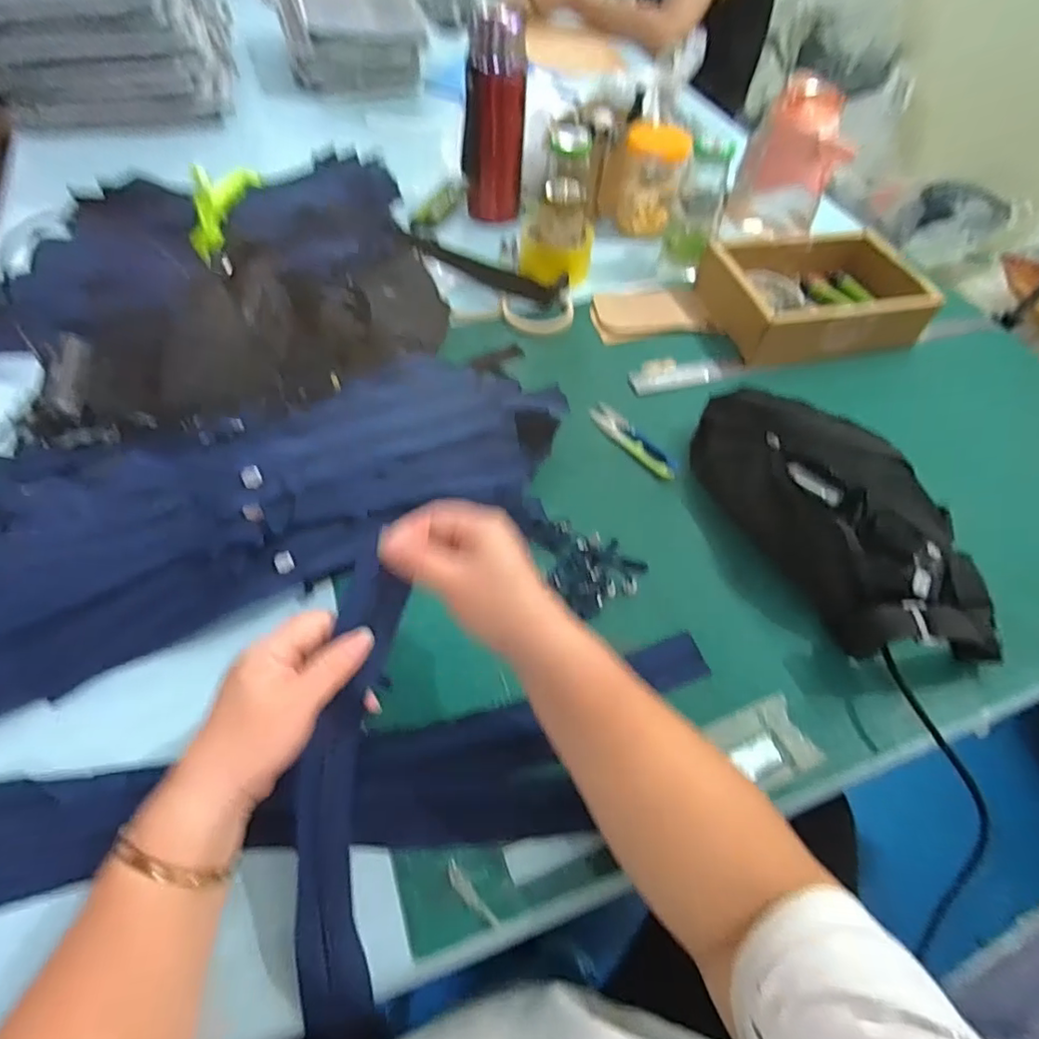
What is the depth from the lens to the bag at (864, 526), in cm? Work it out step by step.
Opposite edges: (735, 389), (974, 663)
Actual size across the view ≈ 33.1 cm
Apparent size = √((974 - 735)² + (663 - 389)²) = 364 px
Focal length ≈ 580 px
Distance = focal length · actual size / apparent size = 580 · 33.1 / 364 = 52.7 cm
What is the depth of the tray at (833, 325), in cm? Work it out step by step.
Opposite edges: (699, 307), (940, 291)
Actual size across the view ≈ 30.6 cm
Apparent size = √((940 - 699)² + (307 - 291)²) = 242 px
Distance = focal length · actual size / apparent size = 580 · 30.6 / 242 = 73.3 cm
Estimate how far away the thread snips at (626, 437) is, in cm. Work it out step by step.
Opposite edges: (593, 407), (673, 479)
Actual size across the view ≈ 11.3 cm
Apparent size = √((673 - 593)² + (479 - 407)²) = 108 px
Distance = focal length · actual size / apparent size = 580 · 11.3 / 108 = 60.7 cm
